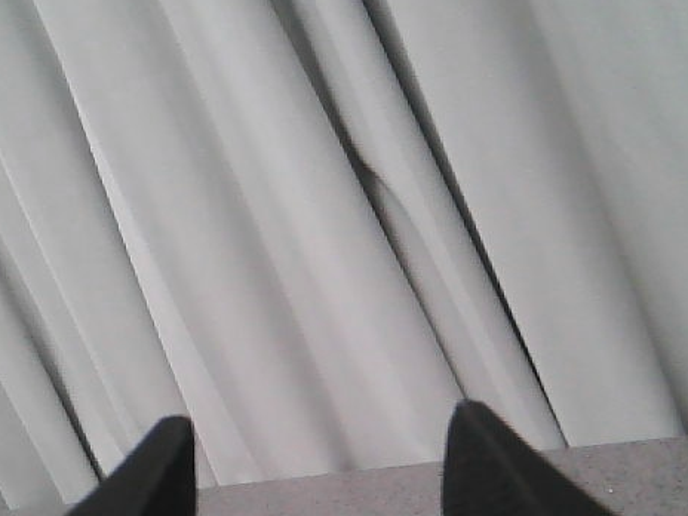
Which has more distance from the camera: the spot at pixel (286,100) or the spot at pixel (527,503)?
=> spot at pixel (286,100)
Estimate the camera's range to the spot at pixel (540,460). Give it in mm. No need to be exact. Digits only.
=> 92
Could you check which is nearer to the camera, the spot at pixel (245,328) or the spot at pixel (114,421)?
=> spot at pixel (245,328)
Out of the spot at pixel (331,45) and the spot at pixel (270,412), which is closer in?
=> spot at pixel (331,45)
Give the 3D distance separating the spot at pixel (527,503) and the spot at pixel (270,412). Give it in mm. No need to be exact. Digits only.
=> 743
How far is the spot at pixel (245,328) located from the spot at pixel (540,460), in mm? No need to be exact. Digits only.
=> 709
